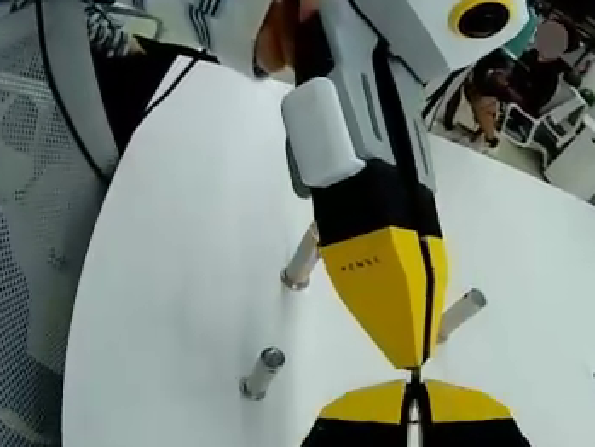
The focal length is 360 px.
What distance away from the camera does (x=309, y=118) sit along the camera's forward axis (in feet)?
0.351

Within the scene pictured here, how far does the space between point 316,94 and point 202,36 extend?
0.095 meters

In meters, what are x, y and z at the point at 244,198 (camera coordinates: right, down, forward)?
(-0.052, -0.023, 0.349)

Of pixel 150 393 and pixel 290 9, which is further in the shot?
pixel 150 393

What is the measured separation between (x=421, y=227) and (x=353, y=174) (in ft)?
0.127

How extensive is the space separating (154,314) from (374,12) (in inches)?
9.11

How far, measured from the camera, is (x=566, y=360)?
13.36 inches

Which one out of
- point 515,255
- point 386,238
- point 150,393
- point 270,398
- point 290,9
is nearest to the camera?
point 386,238

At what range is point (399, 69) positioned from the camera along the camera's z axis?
0.491 feet

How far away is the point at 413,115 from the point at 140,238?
0.231m

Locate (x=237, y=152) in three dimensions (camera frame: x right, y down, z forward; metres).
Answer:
(-0.067, -0.076, 0.388)

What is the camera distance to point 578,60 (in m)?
4.062

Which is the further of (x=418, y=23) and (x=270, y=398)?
(x=270, y=398)

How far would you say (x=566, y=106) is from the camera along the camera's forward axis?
239.4cm

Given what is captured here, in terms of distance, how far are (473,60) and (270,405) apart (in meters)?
0.241

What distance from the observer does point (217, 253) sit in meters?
0.298

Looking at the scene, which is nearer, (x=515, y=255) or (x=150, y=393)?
(x=150, y=393)

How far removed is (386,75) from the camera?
145 millimetres

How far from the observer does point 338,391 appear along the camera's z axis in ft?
0.814

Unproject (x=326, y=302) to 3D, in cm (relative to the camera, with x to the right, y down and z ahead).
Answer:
(2.3, 6.7, 30.1)

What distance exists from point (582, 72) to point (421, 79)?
246.85 inches

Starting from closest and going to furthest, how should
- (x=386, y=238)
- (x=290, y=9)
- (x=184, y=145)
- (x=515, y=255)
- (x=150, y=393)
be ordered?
(x=386, y=238) < (x=290, y=9) < (x=150, y=393) < (x=184, y=145) < (x=515, y=255)

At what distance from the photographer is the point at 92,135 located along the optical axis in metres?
0.281
